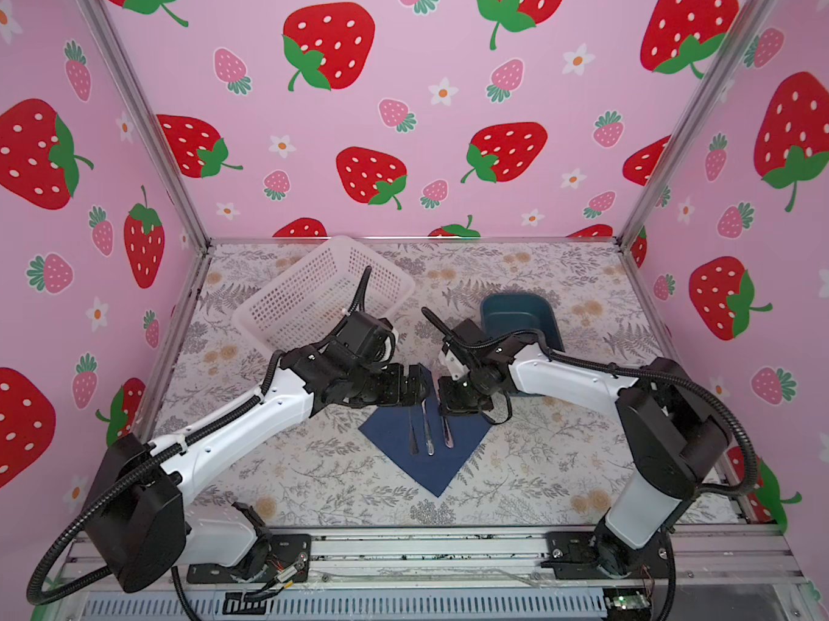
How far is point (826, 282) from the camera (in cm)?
69.1
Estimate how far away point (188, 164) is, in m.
1.09
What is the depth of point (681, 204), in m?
1.05
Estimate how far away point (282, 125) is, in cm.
101.6
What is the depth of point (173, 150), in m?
1.07
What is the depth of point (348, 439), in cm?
89.1
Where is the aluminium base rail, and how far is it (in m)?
(463, 576), 0.742 m
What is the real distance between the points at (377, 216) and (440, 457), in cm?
64.6
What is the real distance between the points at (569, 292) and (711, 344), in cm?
31.5
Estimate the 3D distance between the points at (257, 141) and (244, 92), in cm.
12.1
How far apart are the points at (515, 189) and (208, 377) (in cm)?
86.2
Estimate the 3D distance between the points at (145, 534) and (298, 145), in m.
0.86
